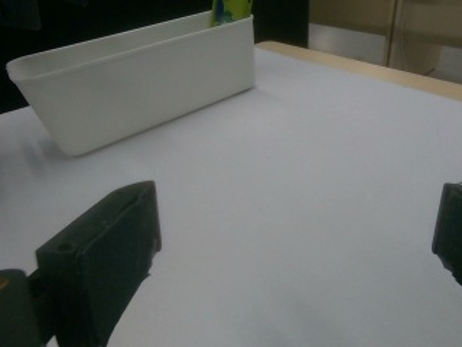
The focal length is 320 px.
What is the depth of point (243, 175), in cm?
29.9
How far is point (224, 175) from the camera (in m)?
0.302
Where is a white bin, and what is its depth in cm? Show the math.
Location: (140, 77)
Endpoints: (35, 110), (252, 46)
Size in the image = √((252 - 35)² + (110 - 46)²) = 226 px
Real size ≈ 25.7 cm
Distance = focal length × real size / size in the image = 320 × 25.7 / 226 = 36.4 cm
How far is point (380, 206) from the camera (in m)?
0.252
